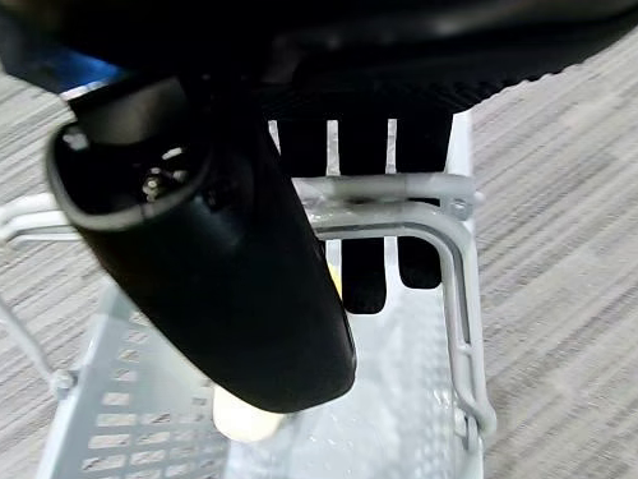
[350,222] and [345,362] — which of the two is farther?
[350,222]

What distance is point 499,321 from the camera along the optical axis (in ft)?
1.85

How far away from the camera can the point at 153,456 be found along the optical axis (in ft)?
0.92

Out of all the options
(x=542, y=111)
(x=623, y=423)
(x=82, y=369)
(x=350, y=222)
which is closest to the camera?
(x=350, y=222)

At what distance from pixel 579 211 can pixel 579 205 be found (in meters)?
0.01

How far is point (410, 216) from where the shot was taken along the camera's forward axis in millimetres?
104

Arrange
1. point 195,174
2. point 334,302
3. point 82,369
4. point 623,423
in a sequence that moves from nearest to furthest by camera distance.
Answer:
point 195,174 → point 334,302 → point 82,369 → point 623,423

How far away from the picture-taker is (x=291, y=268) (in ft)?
0.21

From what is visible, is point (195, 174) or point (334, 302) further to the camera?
point (334, 302)

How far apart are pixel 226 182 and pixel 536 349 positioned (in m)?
0.60

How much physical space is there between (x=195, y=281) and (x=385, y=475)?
1.491 ft

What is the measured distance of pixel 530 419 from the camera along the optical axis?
1.617 ft

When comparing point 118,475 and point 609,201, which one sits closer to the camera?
point 118,475

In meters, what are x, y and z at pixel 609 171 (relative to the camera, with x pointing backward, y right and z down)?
(-0.641, 0.496, -0.116)

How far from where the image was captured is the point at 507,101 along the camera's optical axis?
0.78m

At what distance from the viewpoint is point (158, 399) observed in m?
0.29

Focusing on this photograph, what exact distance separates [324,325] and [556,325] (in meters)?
0.59

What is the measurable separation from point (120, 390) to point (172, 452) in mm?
71

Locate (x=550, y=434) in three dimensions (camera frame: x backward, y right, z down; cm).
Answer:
(-47.9, 29.3, 24.7)

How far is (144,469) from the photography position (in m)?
0.28

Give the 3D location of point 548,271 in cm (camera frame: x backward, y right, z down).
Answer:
(-58.2, 35.3, 4.9)

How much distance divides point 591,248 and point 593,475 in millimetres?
315

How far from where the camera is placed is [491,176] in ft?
2.28
